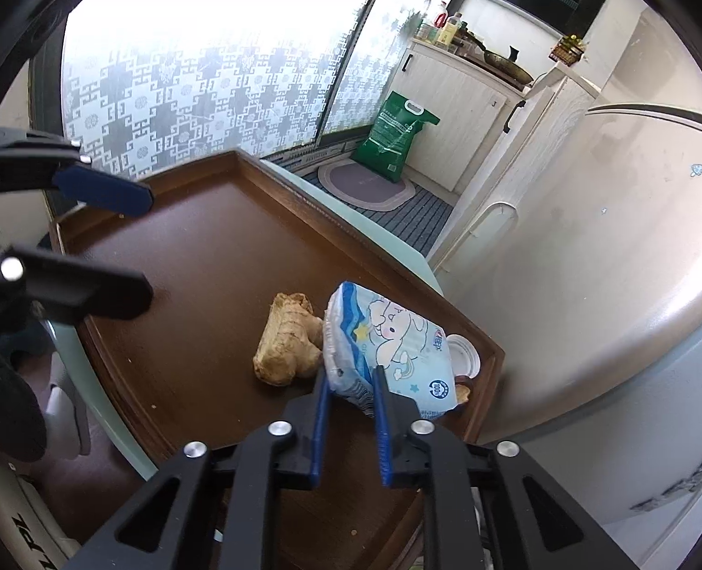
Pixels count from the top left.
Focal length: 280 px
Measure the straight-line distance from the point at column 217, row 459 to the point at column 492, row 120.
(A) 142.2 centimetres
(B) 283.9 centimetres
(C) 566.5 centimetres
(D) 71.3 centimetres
(A) 142.2 centimetres
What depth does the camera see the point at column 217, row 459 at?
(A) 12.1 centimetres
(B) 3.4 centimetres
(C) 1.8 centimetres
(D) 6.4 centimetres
(D) 6.4 centimetres
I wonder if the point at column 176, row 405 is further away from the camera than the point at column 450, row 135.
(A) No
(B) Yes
(A) No
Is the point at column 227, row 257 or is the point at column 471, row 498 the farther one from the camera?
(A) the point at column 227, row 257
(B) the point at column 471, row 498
(A) the point at column 227, row 257
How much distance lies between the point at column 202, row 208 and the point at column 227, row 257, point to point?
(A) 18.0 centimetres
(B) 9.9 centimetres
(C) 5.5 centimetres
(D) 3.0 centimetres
(C) 5.5 centimetres
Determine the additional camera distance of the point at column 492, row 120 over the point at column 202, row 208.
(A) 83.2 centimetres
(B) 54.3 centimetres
(A) 83.2 centimetres
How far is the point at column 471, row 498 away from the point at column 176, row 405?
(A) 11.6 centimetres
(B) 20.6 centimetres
(A) 11.6 centimetres
